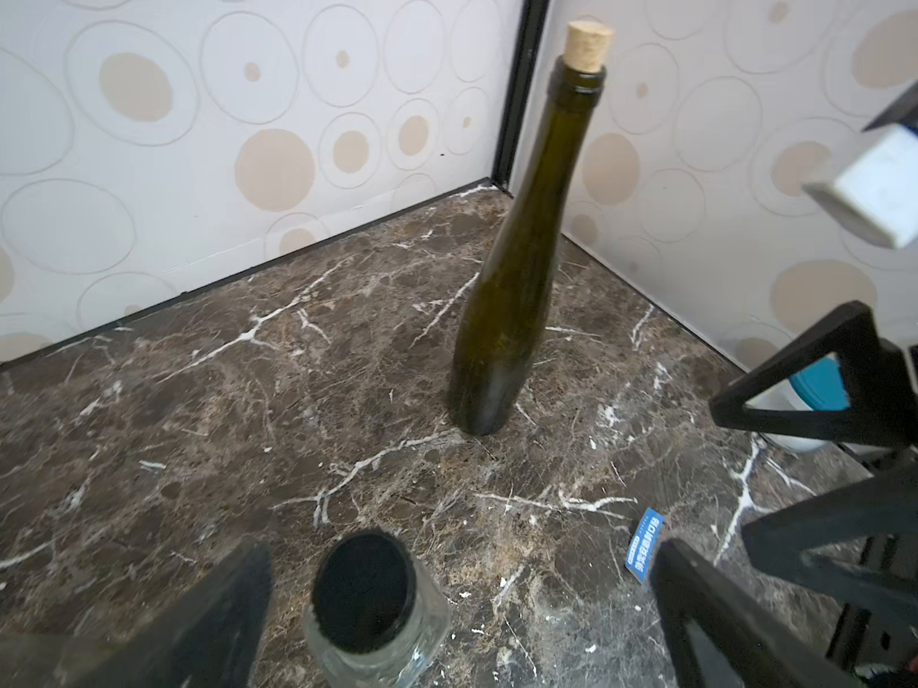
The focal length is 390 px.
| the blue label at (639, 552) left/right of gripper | right |
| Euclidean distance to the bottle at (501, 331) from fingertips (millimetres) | 223 |
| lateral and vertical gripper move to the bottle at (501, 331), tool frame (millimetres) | right by 33 / down by 43 |
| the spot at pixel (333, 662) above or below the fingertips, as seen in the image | below |
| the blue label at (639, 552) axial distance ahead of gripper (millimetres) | 186 |
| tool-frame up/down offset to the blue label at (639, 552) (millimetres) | down by 254 |
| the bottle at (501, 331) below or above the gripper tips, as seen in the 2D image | above |
